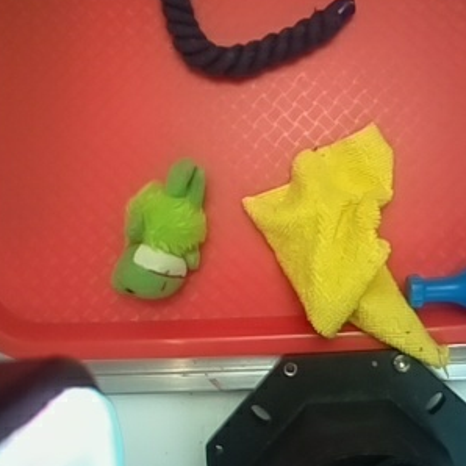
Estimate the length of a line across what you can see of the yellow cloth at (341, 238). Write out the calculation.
Physical span ≈ 10.8 cm
Edges: (307, 151), (383, 343)
Apparent span = √((383 - 307)² + (343 - 151)²) = 206 px
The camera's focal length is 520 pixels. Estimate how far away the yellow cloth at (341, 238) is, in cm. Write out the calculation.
Depth = focal length × physical span / apparent span = 520 × 10.8 / 206 = 27.3 cm
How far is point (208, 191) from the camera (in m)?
0.296
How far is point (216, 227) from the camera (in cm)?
29.3
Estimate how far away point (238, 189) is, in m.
0.296
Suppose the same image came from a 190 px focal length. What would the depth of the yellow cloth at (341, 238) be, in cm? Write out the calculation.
Depth = focal length × physical span / apparent span = 190 × 10.8 / 206 = 10.0 cm
